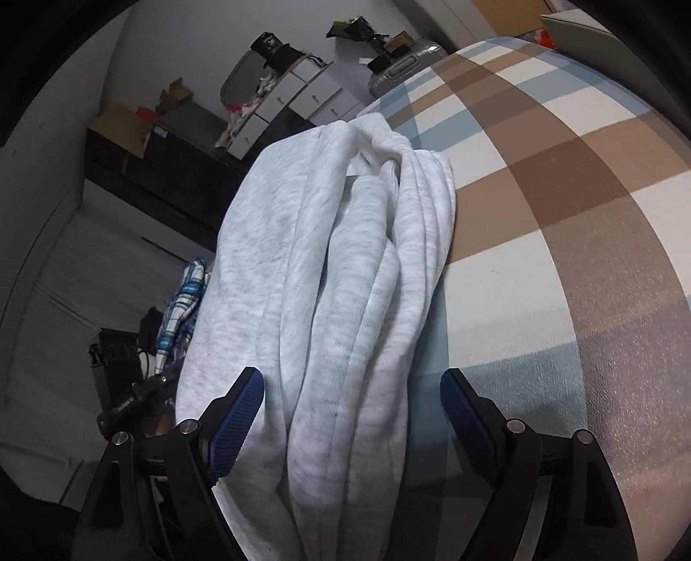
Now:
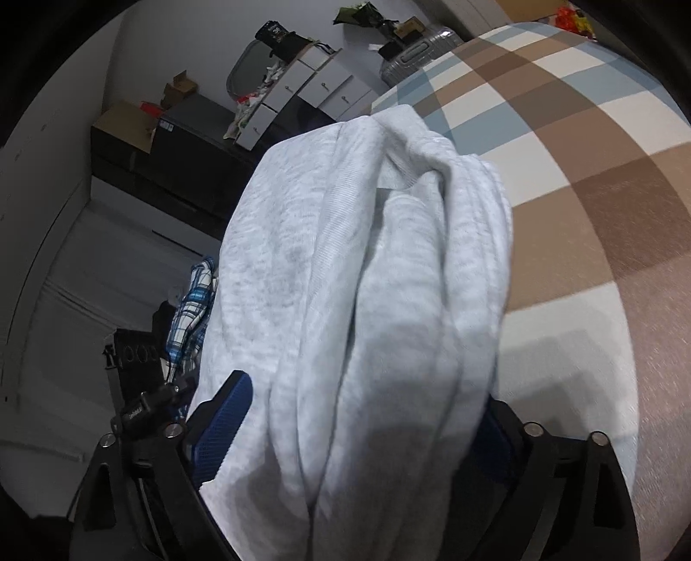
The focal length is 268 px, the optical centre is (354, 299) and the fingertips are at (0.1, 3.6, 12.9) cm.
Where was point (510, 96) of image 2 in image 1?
[470, 103]
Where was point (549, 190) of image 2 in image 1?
[490, 172]
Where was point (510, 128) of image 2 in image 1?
[467, 130]
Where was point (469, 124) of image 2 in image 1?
[435, 129]
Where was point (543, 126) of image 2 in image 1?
[493, 125]
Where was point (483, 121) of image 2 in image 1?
[447, 126]
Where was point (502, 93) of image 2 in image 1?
[464, 102]
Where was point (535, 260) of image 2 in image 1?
[475, 224]
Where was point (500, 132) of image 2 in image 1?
[458, 133]
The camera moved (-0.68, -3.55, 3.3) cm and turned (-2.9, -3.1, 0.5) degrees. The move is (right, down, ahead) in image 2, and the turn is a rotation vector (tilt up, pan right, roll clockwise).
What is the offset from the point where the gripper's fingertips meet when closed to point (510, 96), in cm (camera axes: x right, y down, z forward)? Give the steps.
In image 1: (470, 103)
Lens distortion: too large to triangulate
Estimated depth ≈ 15.1 cm
Right of the camera ≈ 13.6 cm
Down from the camera ≈ -17.7 cm
Offset = (right, down, depth) - fingertips = (13.6, -17.7, 15.1) - (0.1, 3.6, 12.9) = (13.5, -21.3, 2.2) cm
Between the fingers? no
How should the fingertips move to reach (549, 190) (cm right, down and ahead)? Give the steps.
In image 1: (490, 172)
Lens distortion: large, but it has little effect on this depth
With the camera's turn undone = (490, 172) rotated by (2.9, 3.1, -0.5) degrees = (511, 149)
Disparity in y = 149 - 190 = -41 px
Pixels from centre = 149 - 299 = -150 px
Depth = (focal length · move down - pixels from centre · move ahead) / disparity = (268 · (-3.55) - (-150) · 3.3) / (-41) = (-951.4 - (-495)) / (-41) = -456.4 / (-41) = 11.1 cm
Right of the camera ≈ 11.0 cm
Down from the camera ≈ -6.1 cm
Offset = (right, down, depth) - fingertips = (11.0, -6.1, 11.1) - (0.1, 3.6, 12.9) = (10.9, -9.7, -1.8) cm
Between the fingers? no
